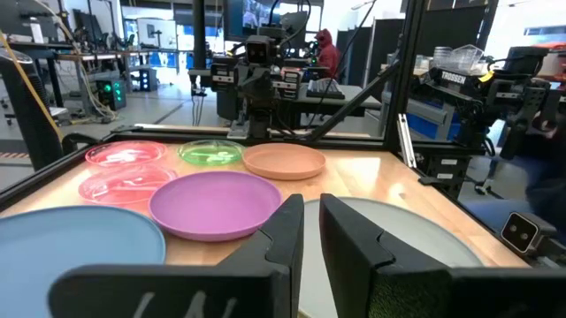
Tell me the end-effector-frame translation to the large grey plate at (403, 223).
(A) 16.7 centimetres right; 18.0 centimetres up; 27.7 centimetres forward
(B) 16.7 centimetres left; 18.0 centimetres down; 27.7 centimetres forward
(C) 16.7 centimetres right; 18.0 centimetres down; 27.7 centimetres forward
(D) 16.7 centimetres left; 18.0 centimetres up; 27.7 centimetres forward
(C)
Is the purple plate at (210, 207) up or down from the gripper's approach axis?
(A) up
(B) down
(B)
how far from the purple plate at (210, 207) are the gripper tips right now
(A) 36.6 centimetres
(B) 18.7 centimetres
(A)
